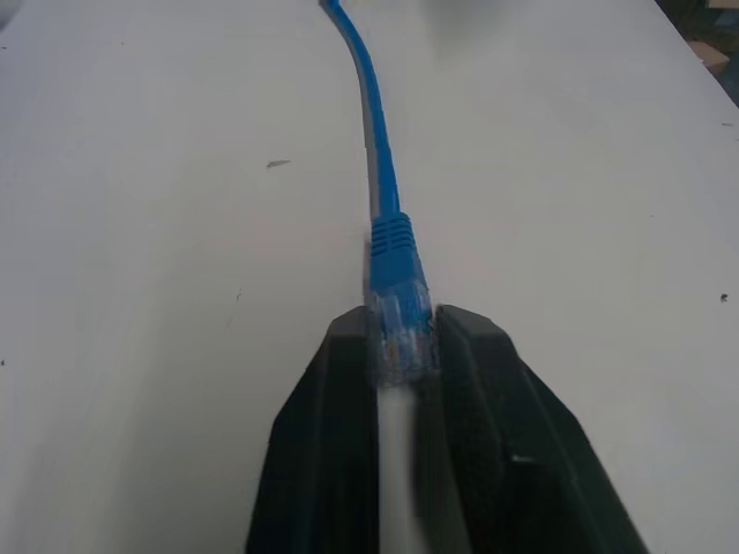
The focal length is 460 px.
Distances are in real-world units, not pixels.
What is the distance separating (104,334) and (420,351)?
70 mm

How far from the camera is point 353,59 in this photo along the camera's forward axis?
163 mm

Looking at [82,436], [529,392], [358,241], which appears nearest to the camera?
[529,392]

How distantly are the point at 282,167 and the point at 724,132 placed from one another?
150mm

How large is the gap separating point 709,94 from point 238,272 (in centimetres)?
18.1

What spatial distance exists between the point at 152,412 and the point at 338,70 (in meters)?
0.12

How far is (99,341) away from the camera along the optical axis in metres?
0.10

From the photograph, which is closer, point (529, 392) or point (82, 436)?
point (529, 392)

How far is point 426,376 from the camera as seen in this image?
93 millimetres

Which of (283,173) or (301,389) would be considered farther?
(283,173)

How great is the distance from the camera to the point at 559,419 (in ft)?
0.22

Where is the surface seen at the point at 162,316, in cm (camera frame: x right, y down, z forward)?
(-4.7, 0.8, 10.3)

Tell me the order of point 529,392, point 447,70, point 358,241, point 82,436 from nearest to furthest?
point 529,392 < point 82,436 < point 358,241 < point 447,70

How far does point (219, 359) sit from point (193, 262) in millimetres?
28

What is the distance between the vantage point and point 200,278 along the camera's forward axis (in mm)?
109

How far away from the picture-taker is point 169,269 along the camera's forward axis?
11.0 cm

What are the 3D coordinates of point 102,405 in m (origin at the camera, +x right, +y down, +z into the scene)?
(-0.054, 0.026, 0.092)

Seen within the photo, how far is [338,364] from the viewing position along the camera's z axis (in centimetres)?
7.3

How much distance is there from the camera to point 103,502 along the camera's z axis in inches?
3.23

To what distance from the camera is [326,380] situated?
0.233ft

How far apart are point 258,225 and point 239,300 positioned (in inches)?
0.88

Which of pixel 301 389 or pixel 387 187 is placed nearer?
pixel 301 389

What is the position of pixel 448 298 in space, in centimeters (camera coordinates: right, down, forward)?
(1.8, 0.4, 10.5)
